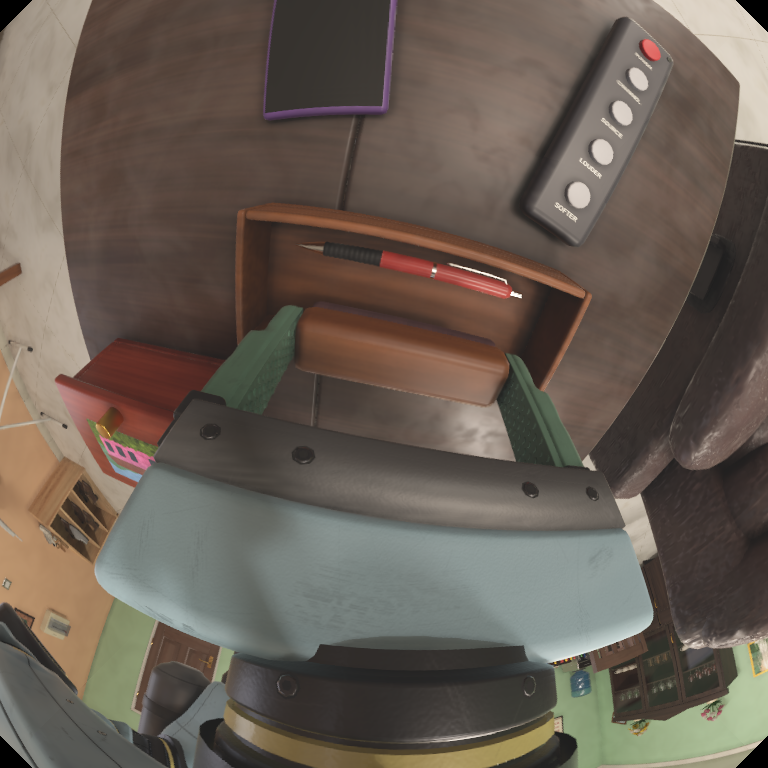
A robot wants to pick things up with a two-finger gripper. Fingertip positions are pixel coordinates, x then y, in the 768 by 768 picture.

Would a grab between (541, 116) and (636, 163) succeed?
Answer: Yes

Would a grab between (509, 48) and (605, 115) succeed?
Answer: No

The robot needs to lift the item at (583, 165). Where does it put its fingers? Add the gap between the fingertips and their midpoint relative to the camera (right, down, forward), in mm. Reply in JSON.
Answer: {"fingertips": [[558, 85], [639, 155]], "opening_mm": 69, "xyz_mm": [131, -158, 106]}

